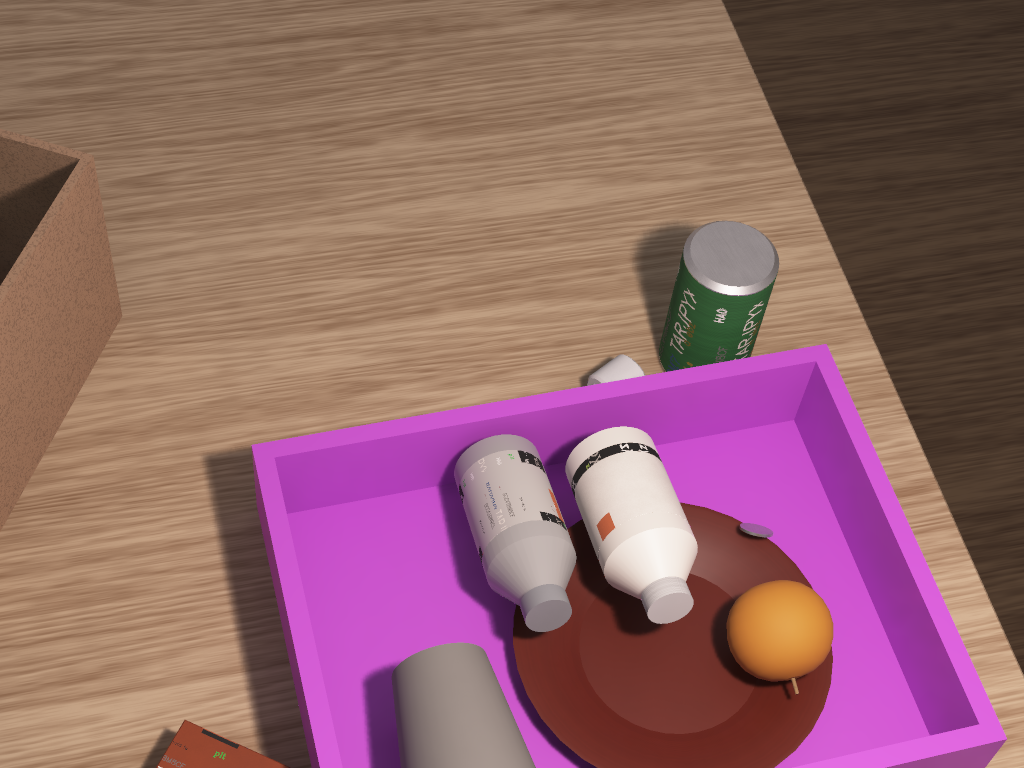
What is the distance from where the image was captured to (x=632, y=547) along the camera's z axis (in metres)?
1.05

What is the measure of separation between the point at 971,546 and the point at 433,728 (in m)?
1.41

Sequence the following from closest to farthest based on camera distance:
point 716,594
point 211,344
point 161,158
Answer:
point 716,594
point 211,344
point 161,158

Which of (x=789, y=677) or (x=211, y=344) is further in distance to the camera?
(x=211, y=344)

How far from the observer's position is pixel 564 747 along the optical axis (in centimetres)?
105.9

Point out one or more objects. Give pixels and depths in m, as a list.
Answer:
- coin [756,530]: 1.127 m
- plate [668,671]: 1.091 m

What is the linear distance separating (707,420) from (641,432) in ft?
0.29

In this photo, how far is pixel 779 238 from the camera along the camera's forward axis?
1324 millimetres

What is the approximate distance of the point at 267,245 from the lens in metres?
1.28

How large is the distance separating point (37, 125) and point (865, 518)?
27.86 inches

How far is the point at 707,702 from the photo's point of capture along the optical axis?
1080 millimetres

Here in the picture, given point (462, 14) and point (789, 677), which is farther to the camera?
point (462, 14)

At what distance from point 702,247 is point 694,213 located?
0.612 ft

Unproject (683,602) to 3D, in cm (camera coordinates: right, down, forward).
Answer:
(10.6, 13.5, 104.4)

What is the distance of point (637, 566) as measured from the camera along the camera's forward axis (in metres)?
1.05

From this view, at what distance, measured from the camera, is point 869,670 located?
43.58 inches

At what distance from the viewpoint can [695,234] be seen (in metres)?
1.16

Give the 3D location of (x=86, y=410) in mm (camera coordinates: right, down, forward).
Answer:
(-297, 19, 1181)
